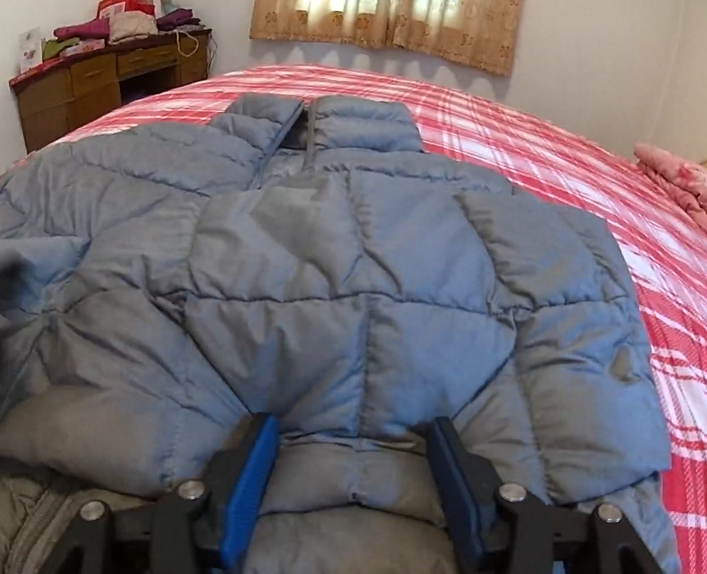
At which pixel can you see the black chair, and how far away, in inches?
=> not in this picture
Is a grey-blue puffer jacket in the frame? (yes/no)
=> yes
